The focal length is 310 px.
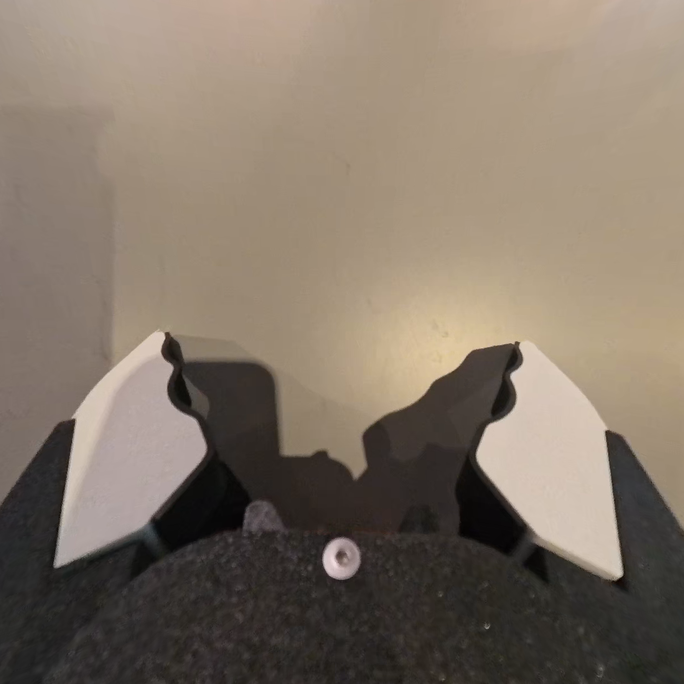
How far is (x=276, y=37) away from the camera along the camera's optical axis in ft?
0.495

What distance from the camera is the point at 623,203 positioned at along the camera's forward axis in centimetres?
14.1

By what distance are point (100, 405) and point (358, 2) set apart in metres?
0.208

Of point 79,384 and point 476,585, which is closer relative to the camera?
point 476,585

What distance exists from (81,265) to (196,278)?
0.166 feet

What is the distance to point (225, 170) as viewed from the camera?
0.469ft

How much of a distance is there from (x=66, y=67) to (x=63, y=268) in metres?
0.097

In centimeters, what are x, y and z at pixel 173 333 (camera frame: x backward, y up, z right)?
(-13.4, 0.3, -7.3)

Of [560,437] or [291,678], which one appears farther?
[560,437]

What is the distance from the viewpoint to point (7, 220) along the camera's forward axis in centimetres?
14.0

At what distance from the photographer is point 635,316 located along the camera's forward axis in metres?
0.135

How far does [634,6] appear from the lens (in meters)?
0.153

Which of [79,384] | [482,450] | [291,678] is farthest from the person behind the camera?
[79,384]

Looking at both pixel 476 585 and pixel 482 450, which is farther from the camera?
pixel 482 450

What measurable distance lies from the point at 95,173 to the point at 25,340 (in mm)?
80

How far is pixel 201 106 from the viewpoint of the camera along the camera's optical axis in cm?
14.7

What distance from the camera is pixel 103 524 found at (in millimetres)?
57

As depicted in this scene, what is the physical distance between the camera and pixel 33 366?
0.132 metres

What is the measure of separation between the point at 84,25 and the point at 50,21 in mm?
16

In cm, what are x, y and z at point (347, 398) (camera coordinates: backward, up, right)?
(-13.1, -2.5, 0.3)

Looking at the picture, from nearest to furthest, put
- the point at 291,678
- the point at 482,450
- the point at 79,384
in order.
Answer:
the point at 291,678 < the point at 482,450 < the point at 79,384

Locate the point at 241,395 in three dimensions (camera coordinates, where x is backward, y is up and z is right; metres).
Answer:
(-0.131, -0.023, -0.042)

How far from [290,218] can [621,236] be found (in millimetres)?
150
